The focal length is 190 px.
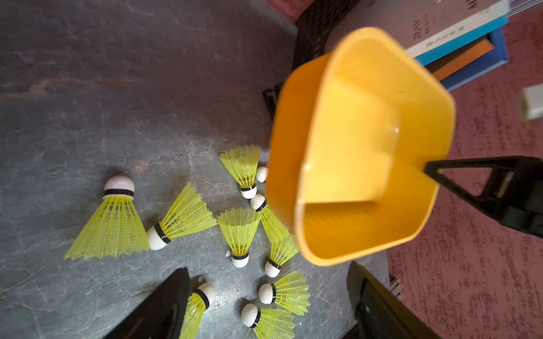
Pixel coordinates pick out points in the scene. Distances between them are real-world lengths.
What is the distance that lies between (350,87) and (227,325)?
342 millimetres

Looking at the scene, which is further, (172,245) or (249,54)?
(249,54)

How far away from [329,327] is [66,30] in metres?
0.635

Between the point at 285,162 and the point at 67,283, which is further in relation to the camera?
the point at 67,283

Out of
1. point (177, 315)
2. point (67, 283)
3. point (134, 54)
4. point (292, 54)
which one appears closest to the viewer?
point (177, 315)

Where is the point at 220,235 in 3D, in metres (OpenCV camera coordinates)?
(-0.074, 0.096, 0.292)

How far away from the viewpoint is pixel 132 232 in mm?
196

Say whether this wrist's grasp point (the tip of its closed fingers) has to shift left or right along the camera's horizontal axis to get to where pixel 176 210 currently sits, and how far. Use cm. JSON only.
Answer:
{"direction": "left", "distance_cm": 10.9}

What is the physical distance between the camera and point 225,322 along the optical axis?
280 millimetres

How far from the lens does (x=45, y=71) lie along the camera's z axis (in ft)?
0.639

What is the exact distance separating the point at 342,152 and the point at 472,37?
0.244m

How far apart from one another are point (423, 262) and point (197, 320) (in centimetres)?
73.6

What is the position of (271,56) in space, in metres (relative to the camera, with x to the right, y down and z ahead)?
(0.004, -0.225, 0.411)

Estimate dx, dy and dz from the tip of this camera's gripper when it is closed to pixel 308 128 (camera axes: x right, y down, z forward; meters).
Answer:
(0.024, -0.073, 0.023)

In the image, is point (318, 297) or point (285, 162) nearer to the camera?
point (285, 162)

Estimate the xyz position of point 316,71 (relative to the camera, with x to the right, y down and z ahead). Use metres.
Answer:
(0.030, -0.058, 0.122)

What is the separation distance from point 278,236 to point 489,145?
656 mm

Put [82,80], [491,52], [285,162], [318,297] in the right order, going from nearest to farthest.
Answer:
[285,162] → [82,80] → [491,52] → [318,297]

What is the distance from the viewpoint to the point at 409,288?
0.664 metres

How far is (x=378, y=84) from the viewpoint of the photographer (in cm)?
19.2

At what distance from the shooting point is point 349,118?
223 mm

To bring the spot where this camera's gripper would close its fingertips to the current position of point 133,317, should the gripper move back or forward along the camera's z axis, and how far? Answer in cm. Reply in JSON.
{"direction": "back", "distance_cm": 3.1}

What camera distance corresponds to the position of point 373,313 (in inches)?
2.93

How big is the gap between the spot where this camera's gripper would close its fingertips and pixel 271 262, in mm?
249

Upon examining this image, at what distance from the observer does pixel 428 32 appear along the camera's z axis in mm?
260

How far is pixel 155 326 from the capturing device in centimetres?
6.8

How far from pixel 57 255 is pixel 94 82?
175mm
